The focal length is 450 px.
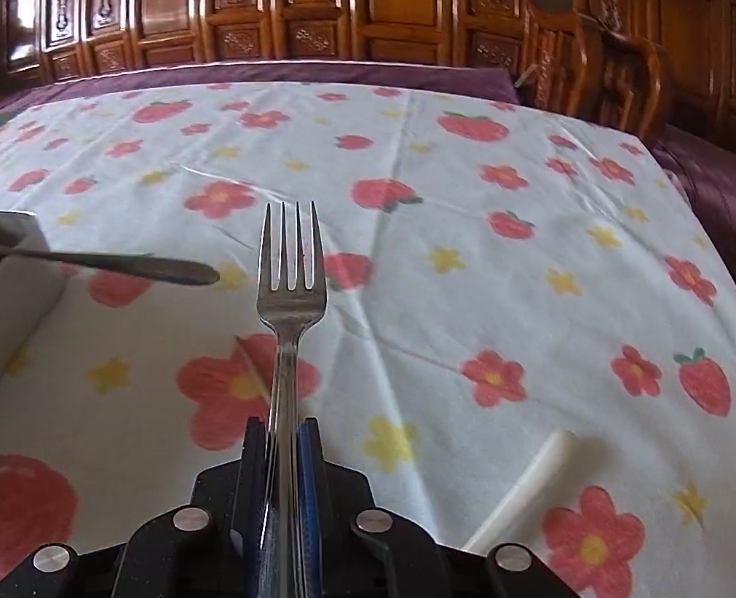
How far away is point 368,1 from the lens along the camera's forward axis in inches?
39.35

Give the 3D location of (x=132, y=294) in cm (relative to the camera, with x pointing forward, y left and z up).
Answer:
(25.0, 14.4, 0.4)

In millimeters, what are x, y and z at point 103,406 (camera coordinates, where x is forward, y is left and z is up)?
(191, 131, -54)

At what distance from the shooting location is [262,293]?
165 mm

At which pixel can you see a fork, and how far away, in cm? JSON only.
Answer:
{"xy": [287, 384], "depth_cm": 13.2}

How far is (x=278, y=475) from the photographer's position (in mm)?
104

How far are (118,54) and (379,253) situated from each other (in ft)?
4.629

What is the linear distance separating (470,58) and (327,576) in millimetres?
1213

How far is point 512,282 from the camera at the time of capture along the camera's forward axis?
274mm

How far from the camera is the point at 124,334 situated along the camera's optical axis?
226mm

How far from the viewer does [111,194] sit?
1.118 ft

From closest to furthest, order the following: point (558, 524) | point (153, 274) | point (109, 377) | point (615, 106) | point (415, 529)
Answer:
point (415, 529), point (558, 524), point (109, 377), point (153, 274), point (615, 106)

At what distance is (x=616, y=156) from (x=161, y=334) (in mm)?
501

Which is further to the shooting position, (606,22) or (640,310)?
(606,22)

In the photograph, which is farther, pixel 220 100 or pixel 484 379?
pixel 220 100

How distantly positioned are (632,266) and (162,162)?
0.419 meters

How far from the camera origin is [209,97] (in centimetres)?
52.5

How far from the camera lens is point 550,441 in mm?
194
